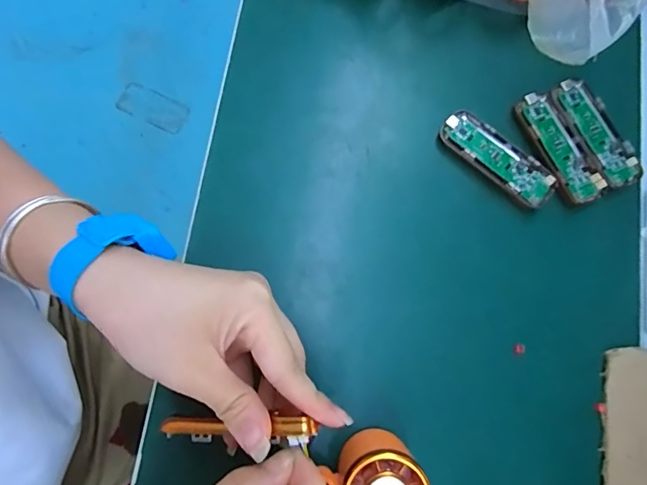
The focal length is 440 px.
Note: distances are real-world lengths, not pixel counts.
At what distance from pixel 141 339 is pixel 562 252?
26.5 cm

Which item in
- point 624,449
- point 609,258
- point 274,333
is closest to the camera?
point 274,333

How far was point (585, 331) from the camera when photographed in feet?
0.95

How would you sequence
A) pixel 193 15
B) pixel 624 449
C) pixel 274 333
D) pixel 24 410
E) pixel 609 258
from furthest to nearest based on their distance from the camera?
pixel 193 15 > pixel 609 258 > pixel 624 449 > pixel 24 410 > pixel 274 333

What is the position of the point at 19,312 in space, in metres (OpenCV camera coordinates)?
(-0.220, 0.050, 0.319)

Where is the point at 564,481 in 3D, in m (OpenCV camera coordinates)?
(0.147, 0.146, 0.271)

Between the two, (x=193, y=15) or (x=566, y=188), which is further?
(x=193, y=15)

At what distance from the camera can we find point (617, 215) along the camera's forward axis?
0.30m

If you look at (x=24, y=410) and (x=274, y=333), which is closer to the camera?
(x=274, y=333)

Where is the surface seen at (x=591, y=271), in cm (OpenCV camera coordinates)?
(18.0, 1.9, 29.7)

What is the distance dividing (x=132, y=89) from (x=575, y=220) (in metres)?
1.01

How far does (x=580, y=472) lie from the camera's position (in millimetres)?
270

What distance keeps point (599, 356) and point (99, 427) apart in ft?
1.28

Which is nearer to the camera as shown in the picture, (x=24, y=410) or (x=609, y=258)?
(x=24, y=410)

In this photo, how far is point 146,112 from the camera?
102.3 centimetres

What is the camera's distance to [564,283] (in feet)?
0.97

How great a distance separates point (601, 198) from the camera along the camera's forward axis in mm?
300

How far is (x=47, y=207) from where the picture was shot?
0.797ft

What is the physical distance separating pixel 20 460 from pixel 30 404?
39 millimetres

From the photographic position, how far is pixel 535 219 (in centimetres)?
29.9

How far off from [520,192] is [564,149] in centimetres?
4.8

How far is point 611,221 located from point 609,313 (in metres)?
0.06

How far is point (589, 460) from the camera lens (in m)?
0.27
